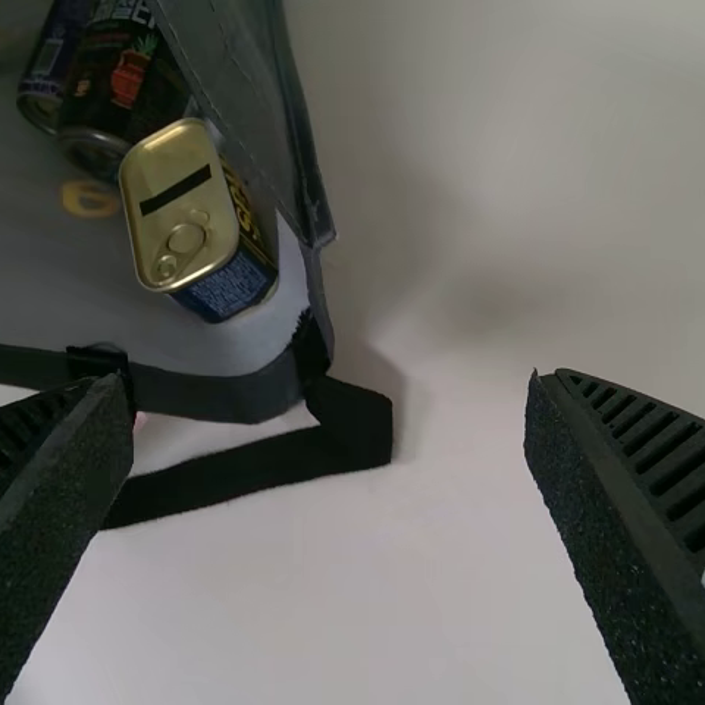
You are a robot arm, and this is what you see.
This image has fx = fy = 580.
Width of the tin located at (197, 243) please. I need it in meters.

0.062m.

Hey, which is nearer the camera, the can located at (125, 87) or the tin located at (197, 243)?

The tin.

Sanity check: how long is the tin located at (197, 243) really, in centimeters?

10.7cm.

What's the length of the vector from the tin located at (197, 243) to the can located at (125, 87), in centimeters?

11.6cm.

